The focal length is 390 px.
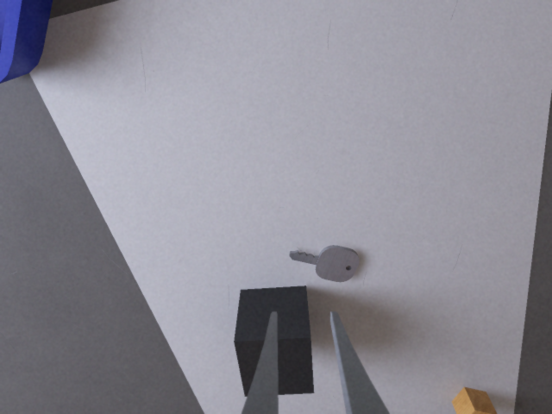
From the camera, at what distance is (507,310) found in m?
0.290

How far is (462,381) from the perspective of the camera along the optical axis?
33.0 centimetres

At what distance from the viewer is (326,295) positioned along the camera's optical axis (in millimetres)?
284

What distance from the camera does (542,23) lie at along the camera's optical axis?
195mm

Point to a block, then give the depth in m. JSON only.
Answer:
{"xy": [289, 336], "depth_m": 0.241}

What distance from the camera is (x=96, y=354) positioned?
31.7cm

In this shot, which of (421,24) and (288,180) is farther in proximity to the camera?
(288,180)

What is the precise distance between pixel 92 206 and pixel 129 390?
182 millimetres

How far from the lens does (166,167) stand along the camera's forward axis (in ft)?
0.772

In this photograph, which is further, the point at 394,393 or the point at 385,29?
the point at 394,393

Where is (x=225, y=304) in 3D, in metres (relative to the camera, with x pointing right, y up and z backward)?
(-0.037, -0.072, -0.289)

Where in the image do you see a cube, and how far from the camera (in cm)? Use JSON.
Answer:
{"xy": [473, 402], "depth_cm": 32.1}

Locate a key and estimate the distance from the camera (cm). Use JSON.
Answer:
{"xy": [331, 262], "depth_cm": 26.6}

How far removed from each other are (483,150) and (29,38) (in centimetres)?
24.5

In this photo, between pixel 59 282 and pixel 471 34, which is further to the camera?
pixel 59 282

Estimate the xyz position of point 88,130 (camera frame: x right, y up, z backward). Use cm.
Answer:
(-10.7, 4.4, -22.4)

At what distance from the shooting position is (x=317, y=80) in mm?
210

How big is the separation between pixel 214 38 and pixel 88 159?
0.340 feet

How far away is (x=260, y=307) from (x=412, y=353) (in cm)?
13.8

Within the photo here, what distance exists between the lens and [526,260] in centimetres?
26.7
